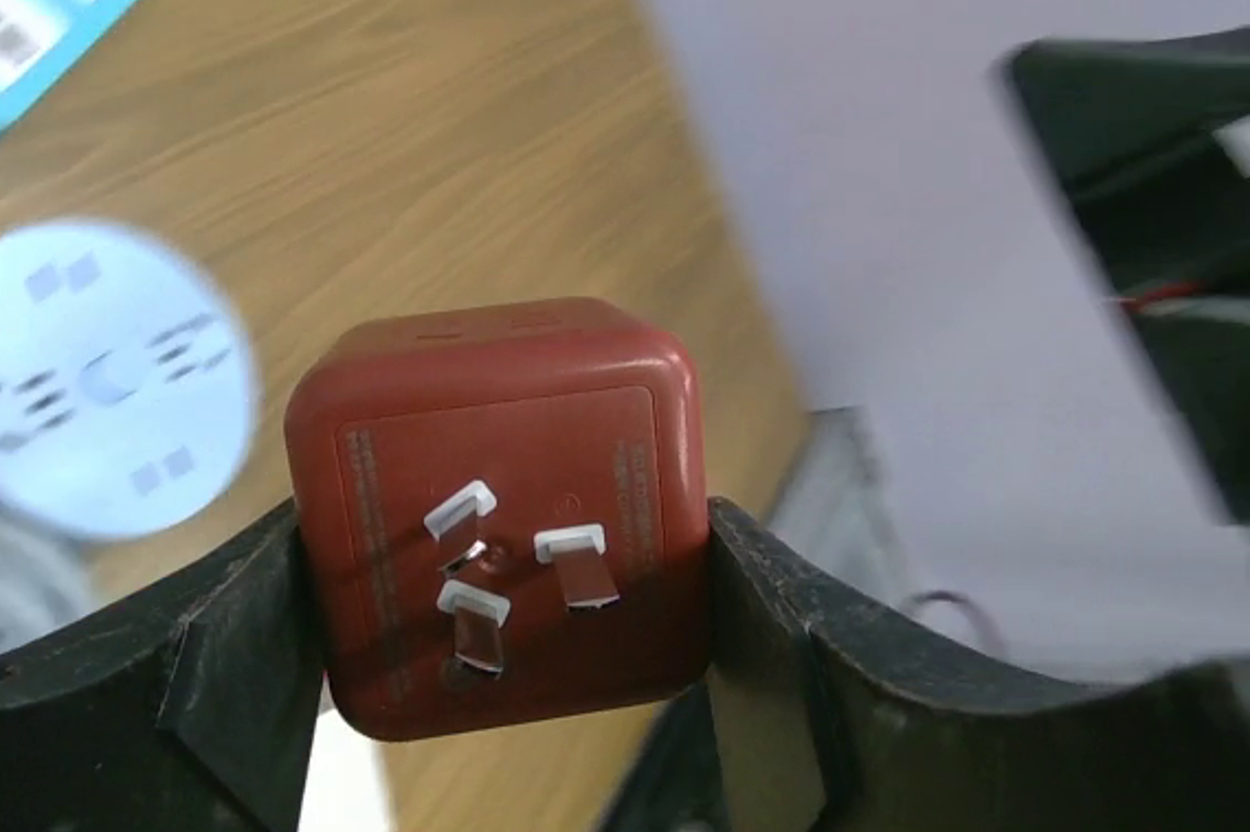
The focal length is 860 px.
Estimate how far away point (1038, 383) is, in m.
0.670
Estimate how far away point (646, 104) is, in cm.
59.5
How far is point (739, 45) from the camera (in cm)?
62.5
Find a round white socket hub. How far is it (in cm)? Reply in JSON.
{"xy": [75, 380], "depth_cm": 25.6}
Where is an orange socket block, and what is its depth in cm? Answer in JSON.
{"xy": [495, 462], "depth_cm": 11.6}
